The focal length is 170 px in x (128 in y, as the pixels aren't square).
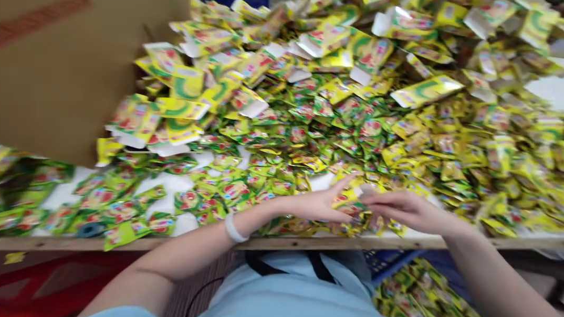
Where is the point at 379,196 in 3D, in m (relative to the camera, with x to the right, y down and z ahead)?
(0.143, 0.072, 0.237)

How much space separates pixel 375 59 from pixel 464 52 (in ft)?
0.62

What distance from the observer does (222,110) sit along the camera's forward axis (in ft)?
1.28

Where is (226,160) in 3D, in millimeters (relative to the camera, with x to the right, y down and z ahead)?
(-125, 7, 390)

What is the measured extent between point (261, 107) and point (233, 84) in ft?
0.26

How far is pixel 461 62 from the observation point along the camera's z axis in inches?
12.92

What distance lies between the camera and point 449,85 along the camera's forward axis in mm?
311

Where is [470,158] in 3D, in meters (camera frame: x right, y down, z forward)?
(0.430, 0.000, 0.352)

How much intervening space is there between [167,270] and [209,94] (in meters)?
0.39

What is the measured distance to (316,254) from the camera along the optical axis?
338 mm

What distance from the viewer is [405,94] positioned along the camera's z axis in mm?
336

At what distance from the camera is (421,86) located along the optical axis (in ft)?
1.08

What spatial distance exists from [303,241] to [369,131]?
0.33m

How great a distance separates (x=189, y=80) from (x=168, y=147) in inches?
7.44

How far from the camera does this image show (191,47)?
35.4 cm

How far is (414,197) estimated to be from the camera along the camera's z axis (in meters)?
0.21

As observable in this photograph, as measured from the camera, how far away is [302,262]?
32.6cm

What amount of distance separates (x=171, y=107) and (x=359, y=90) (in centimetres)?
39.3
